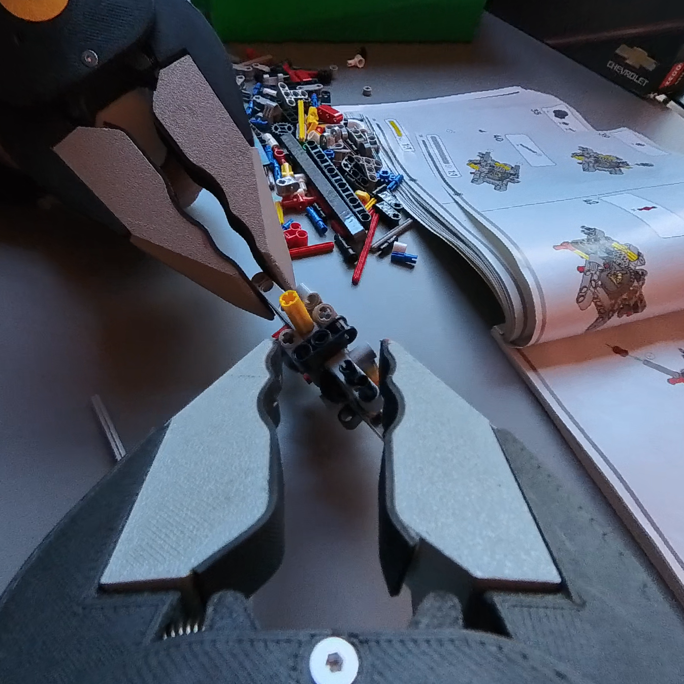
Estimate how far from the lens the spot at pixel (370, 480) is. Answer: 6.8 inches
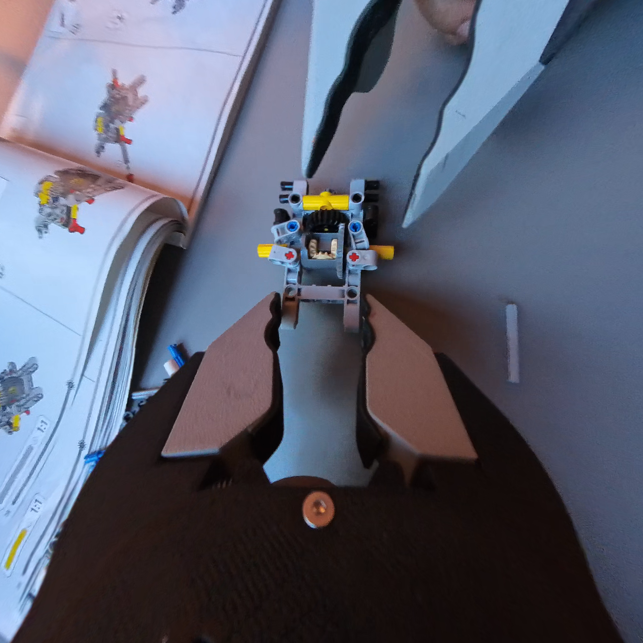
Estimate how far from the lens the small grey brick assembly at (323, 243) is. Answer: 5.7 inches
